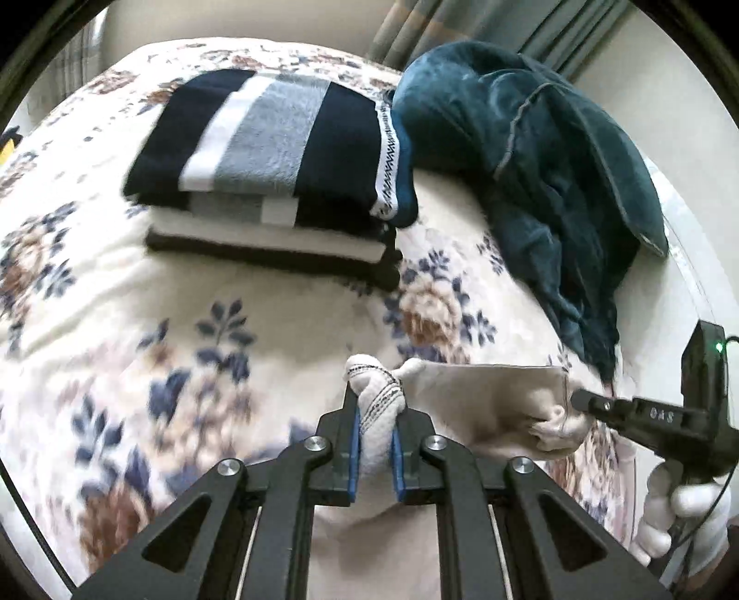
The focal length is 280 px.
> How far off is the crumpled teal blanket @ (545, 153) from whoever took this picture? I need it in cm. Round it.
45 cm
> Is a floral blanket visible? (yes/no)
yes
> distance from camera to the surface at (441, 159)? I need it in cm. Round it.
50 cm
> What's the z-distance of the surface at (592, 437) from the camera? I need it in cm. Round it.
41 cm
